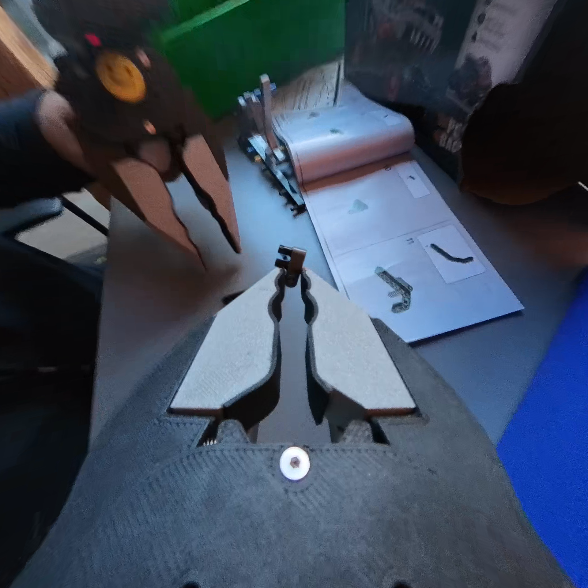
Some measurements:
Depth check: which is nearer the camera, the spot at x=341, y=390 or the spot at x=506, y=227?
The spot at x=341, y=390

Assess if the spot at x=139, y=340 is at a larger distance from the camera than the spot at x=198, y=25.
No

Out of the spot at x=516, y=223 and the spot at x=145, y=233, which one is the farther away?
The spot at x=145, y=233

Check whether the distance from the camera to the spot at x=1, y=267 is below 18 cm.
No

